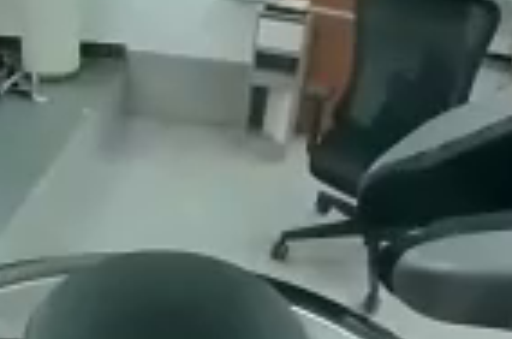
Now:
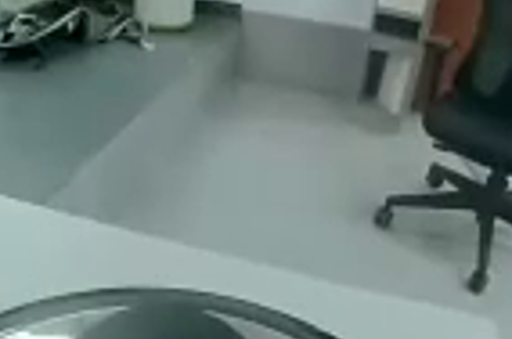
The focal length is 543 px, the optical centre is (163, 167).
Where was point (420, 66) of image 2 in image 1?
[300, 101]
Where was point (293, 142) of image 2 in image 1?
[188, 181]
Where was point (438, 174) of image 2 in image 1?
[325, 202]
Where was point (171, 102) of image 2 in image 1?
[70, 157]
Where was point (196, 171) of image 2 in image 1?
[99, 223]
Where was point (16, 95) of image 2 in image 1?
out of view
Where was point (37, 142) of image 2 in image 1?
out of view
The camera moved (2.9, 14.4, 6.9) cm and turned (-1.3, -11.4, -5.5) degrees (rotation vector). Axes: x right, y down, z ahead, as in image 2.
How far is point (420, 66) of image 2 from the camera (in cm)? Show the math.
In image 1: (300, 101)
Lens distortion: too large to triangulate
Estimated depth ≈ 224.3 cm
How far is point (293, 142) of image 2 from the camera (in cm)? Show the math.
In image 1: (188, 181)
Lens distortion: small
Corrected for the turn = (188, 181) rotated by (1.3, 11.4, 5.5) degrees = (298, 177)
Disparity in y = 177 − 142 = 35 px
Pixels from centre = 177 − 167 = 10 px
Depth = (focal length × move down − pixels from centre × move ahead) ÷ disparity = (543 × 14.4 − 10 × 6.9) ÷ 35 = (7819.2 − 69) ÷ 35 = 7750.2 ÷ 35 = 221.4 cm
